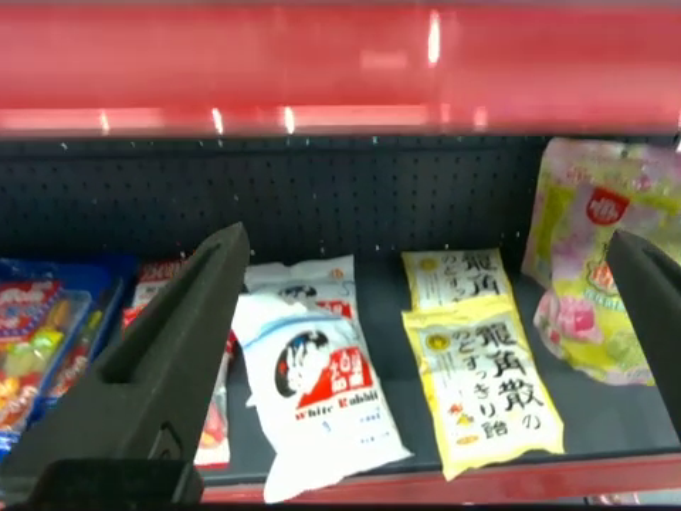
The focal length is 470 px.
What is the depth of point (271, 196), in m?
0.490
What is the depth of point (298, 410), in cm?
39.2
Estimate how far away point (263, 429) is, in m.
0.406
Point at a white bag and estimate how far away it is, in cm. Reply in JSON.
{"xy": [329, 427], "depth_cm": 37.7}
